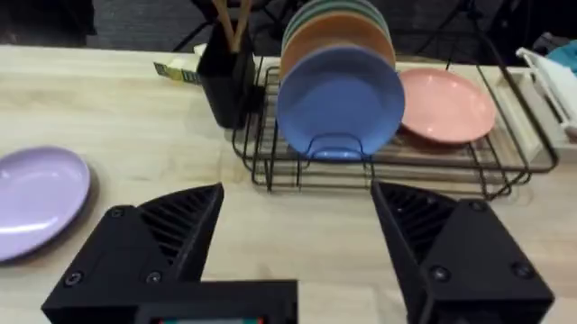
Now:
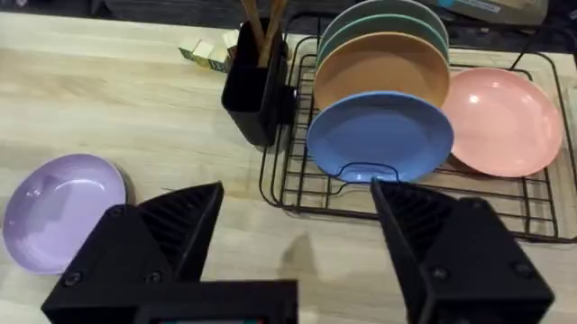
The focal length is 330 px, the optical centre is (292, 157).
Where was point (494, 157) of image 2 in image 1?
[443, 131]
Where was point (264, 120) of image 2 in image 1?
[236, 91]
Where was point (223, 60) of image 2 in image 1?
[195, 69]
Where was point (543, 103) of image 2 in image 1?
[473, 89]
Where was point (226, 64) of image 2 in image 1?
[198, 72]
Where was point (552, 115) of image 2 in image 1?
[481, 96]
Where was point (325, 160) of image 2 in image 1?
[294, 136]
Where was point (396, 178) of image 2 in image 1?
[360, 149]
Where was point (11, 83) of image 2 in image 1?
out of view
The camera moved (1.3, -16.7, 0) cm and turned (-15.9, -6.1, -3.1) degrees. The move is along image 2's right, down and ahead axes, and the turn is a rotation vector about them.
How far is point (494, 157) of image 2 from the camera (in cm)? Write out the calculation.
Match in image 1: (443, 131)
Lens distortion: small
Corrected for the turn = (443, 131) rotated by (15.9, 6.1, 3.1) degrees = (503, 40)
Parallax in y = 40 - 157 = -117 px
Pixels from centre = 40 - 157 = -117 px
Depth = (focal length * move down - pixels from centre * move ahead) / parallax = (330 * (-16.7) - (-117) * 0) / (-117) = (-5511 - 0) / (-117) = -5511 / (-117) = 47.1 cm
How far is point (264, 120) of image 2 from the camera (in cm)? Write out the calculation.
Match in image 1: (236, 91)
Lens distortion: small
Corrected for the turn = (236, 91) rotated by (15.9, 6.1, 3.1) degrees = (275, -14)
Parallax in y = -14 - 120 = -134 px
Pixels from centre = -14 - 157 = -171 px
Depth = (focal length * move down - pixels from centre * move ahead) / parallax = (330 * (-16.7) - (-171) * 0) / (-134) = (-5511 - 0) / (-134) = -5511 / (-134) = 41.1 cm
